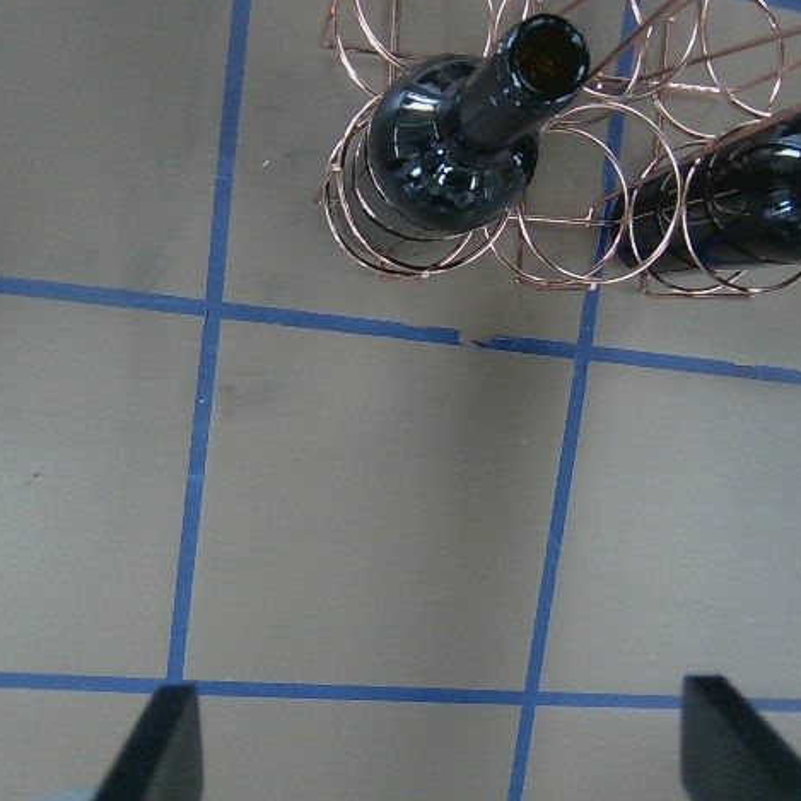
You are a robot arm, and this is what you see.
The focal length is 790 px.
Starting from the current fingertip position, how should the arm move in the gripper frame to reach the bottle seen at (443, 163) (cm)?
Estimate: 1.4 cm right, 13.9 cm up and 16.0 cm forward.
